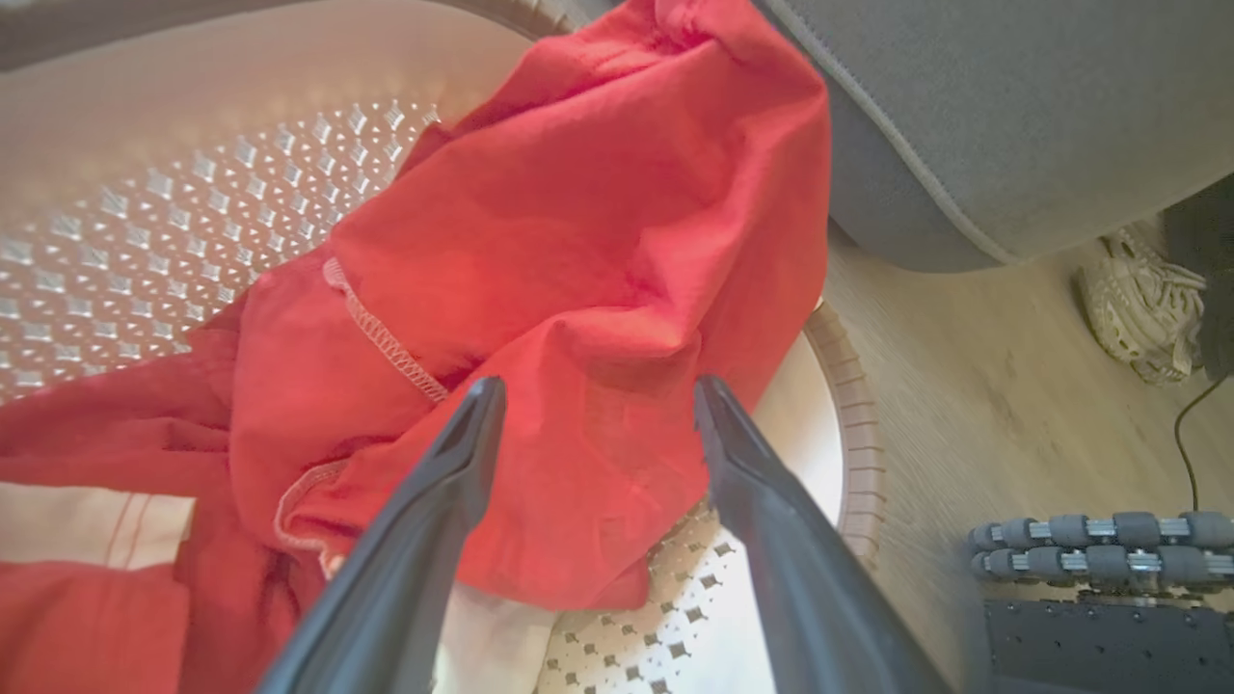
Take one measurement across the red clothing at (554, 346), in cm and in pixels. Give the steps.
Real size ~ 22.8 cm
Endpoints: (153, 620), (828, 160)
Size in the image = sqrt((828 - 153)**2 + (620 - 160)**2) = 817 px
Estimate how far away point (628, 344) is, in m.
0.134
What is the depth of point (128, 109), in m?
0.108
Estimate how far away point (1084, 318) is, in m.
0.740
